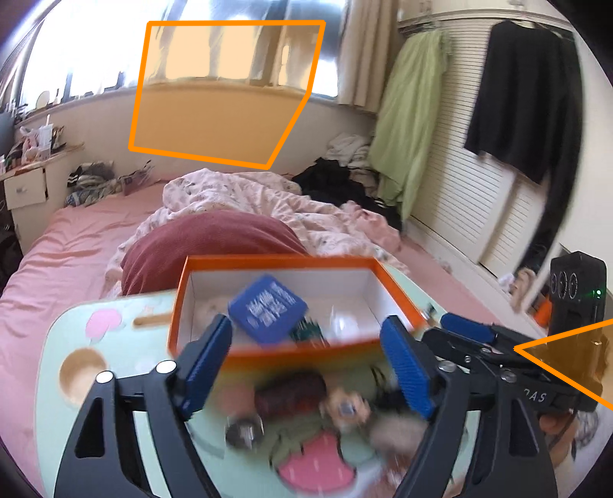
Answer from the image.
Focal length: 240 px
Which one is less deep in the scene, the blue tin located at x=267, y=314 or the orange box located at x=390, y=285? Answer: blue tin
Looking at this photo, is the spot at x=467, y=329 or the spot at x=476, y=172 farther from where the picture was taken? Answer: spot at x=476, y=172
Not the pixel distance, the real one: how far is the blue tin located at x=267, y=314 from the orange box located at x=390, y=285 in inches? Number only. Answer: 6.0
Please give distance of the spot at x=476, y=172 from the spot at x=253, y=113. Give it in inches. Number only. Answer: 46.4
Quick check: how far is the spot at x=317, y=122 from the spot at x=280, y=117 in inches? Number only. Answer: 9.1
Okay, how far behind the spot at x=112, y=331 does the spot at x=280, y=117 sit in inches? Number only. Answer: 38.7
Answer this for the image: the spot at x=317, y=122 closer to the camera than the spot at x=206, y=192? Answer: no
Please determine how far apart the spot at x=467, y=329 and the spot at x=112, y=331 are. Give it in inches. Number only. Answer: 15.2
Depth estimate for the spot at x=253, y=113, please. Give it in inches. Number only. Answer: 44.2
